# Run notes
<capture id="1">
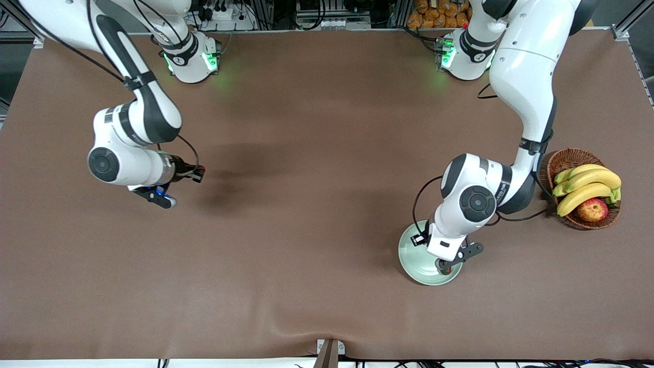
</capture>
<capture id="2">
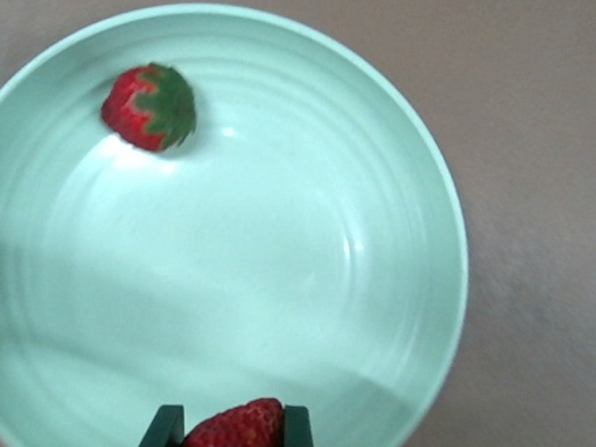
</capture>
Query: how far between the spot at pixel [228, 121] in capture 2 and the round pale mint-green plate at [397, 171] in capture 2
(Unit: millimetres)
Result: The Euclidean distance from the spot at pixel [228, 121] in capture 2 to the round pale mint-green plate at [397, 171] in capture 2 measures 69 mm.
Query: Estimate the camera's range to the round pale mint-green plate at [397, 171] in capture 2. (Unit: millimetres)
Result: Measured from the camera, the round pale mint-green plate at [397, 171] in capture 2 is 208 mm away.
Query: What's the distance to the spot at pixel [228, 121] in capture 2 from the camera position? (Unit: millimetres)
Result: In camera coordinates, the spot at pixel [228, 121] in capture 2 has a depth of 210 mm.
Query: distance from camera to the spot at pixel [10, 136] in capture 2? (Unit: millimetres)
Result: The range from the camera to the spot at pixel [10, 136] in capture 2 is 190 mm.
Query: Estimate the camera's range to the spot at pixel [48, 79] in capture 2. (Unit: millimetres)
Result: In camera coordinates, the spot at pixel [48, 79] in capture 2 has a depth of 186 mm.
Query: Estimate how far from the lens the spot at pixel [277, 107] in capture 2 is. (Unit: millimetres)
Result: In camera coordinates, the spot at pixel [277, 107] in capture 2 has a depth of 209 mm.
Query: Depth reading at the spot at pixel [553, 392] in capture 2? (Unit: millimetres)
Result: From the lens, the spot at pixel [553, 392] in capture 2 is about 233 mm away.
